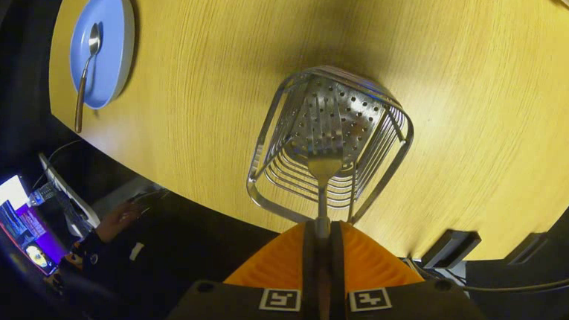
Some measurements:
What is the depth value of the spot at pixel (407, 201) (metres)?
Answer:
0.234
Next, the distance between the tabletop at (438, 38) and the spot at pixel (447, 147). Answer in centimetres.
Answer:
11.6
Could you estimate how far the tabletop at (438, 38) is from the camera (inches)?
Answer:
5.8
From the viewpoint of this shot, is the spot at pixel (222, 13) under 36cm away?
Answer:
yes
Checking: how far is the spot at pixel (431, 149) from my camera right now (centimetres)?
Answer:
19.8
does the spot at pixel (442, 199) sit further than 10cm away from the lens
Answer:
yes
